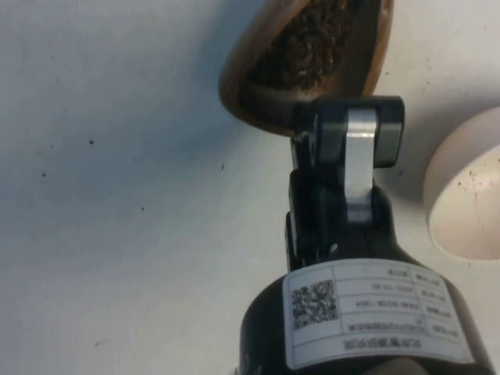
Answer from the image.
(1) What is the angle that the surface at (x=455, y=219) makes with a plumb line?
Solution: 14 degrees
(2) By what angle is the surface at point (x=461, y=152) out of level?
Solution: 74 degrees
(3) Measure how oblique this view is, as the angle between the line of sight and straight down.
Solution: 44 degrees
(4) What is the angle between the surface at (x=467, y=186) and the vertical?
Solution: 67 degrees
